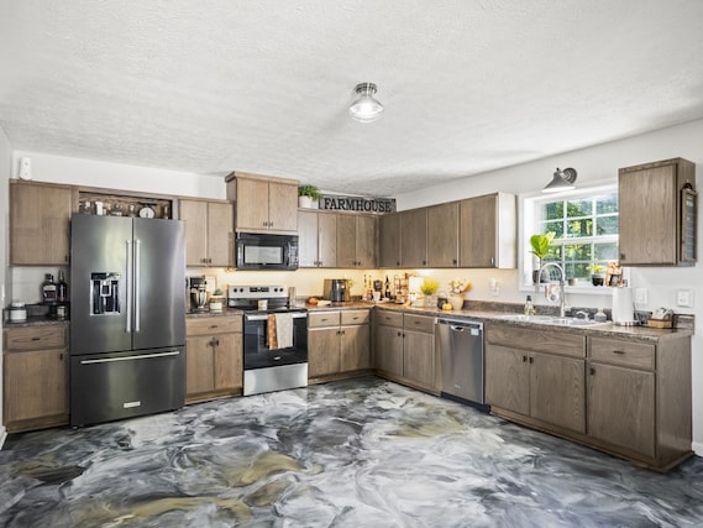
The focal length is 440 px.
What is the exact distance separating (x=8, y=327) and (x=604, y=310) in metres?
4.93

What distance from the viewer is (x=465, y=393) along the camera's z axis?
4354mm

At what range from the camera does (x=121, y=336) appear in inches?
151

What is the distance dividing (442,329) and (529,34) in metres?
3.07

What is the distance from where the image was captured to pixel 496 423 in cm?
387

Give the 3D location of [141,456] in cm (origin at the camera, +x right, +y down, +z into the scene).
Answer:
(-149, 137, 309)

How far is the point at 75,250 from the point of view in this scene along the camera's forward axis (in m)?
3.68

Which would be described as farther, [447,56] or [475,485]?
[475,485]

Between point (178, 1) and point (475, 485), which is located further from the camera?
point (475, 485)

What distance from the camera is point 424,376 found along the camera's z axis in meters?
4.82

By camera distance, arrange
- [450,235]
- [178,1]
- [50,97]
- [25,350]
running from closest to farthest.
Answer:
1. [178,1]
2. [50,97]
3. [25,350]
4. [450,235]

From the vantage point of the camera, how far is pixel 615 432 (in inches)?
125

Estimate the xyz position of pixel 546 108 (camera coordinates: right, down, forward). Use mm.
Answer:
(1318, -1053, 3045)

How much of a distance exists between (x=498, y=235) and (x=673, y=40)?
2.48 m

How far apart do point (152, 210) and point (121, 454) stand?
7.93 feet

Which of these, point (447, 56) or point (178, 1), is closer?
point (178, 1)

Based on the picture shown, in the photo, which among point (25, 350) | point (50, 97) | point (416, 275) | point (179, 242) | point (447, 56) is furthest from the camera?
point (416, 275)

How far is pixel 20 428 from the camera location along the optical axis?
351cm

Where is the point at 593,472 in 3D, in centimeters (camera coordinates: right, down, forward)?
(158, 137, 296)

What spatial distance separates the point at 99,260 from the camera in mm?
3767

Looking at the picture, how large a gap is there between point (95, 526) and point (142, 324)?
193 centimetres

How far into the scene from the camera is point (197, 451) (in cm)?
320

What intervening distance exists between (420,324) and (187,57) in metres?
3.54
